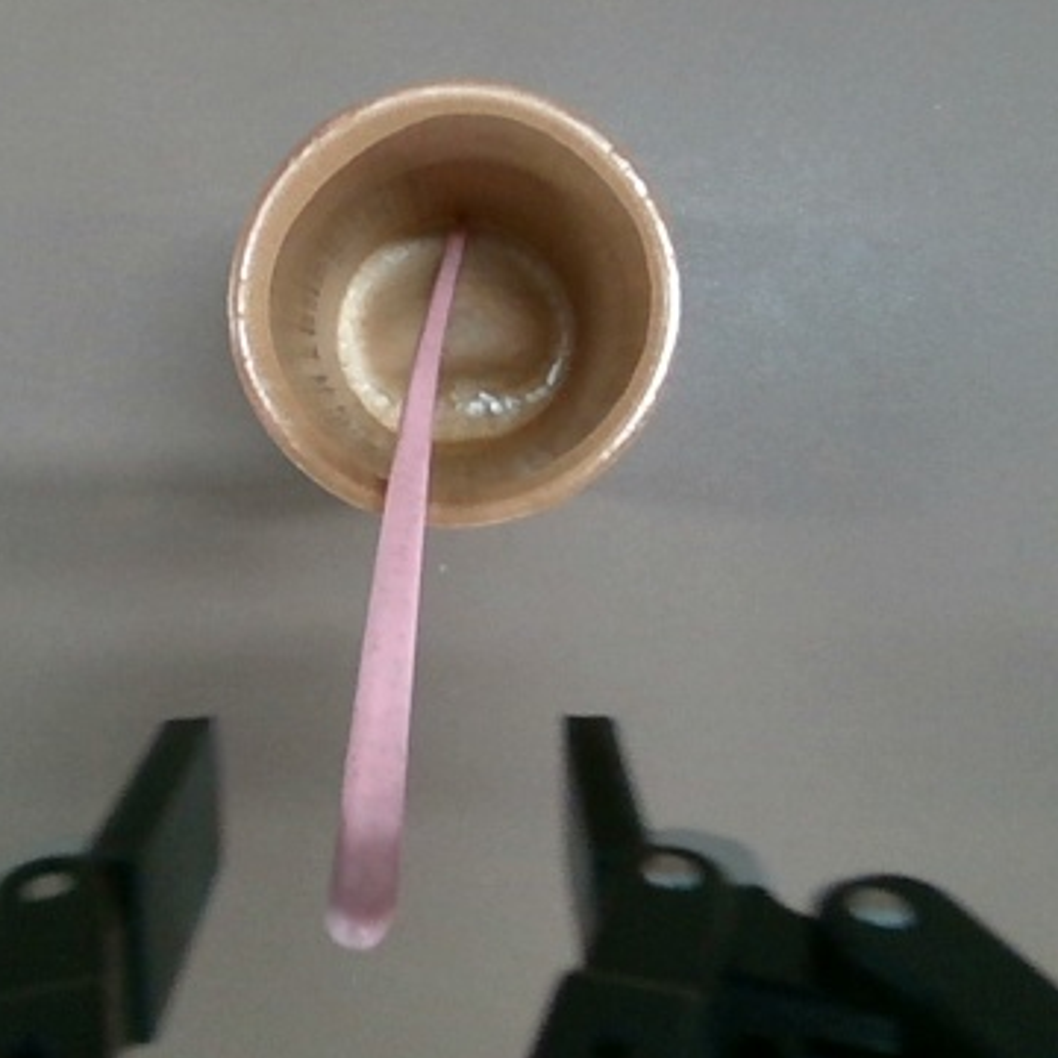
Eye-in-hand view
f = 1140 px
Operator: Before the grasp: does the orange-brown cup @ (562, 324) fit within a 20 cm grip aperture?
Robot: Yes.
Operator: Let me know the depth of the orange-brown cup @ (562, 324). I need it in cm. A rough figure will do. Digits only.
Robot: 31
